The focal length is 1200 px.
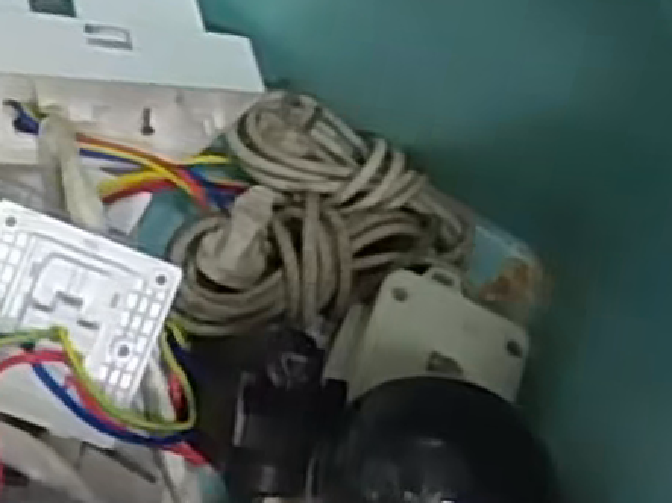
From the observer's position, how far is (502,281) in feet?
2.200

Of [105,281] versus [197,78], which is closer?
[105,281]

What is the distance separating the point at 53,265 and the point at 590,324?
9.68 inches

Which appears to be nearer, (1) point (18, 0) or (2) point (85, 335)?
(2) point (85, 335)

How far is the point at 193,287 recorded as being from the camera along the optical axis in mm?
574

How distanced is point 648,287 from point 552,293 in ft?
0.257

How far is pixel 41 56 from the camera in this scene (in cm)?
51.6

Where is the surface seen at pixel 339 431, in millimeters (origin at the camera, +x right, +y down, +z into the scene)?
(1, 73, 490)

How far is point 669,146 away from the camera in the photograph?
47.6 cm

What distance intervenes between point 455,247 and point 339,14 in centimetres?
13.8

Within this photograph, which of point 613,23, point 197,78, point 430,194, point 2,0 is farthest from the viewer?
point 430,194

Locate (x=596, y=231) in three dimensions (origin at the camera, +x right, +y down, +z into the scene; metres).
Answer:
(0.115, -0.009, 0.538)

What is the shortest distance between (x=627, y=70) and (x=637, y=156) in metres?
0.040

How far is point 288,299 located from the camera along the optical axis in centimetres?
57.8

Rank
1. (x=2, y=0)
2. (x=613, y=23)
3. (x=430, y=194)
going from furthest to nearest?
(x=430, y=194) > (x=2, y=0) > (x=613, y=23)

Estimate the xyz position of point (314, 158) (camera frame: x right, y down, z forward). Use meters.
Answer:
(-0.011, -0.048, 0.618)

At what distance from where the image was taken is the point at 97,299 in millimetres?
480

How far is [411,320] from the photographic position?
22.50 inches

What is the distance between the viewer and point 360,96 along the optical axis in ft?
2.064

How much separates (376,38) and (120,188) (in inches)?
5.93

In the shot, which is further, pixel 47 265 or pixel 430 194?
pixel 430 194

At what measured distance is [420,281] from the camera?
0.579 m

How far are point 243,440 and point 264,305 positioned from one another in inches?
4.00
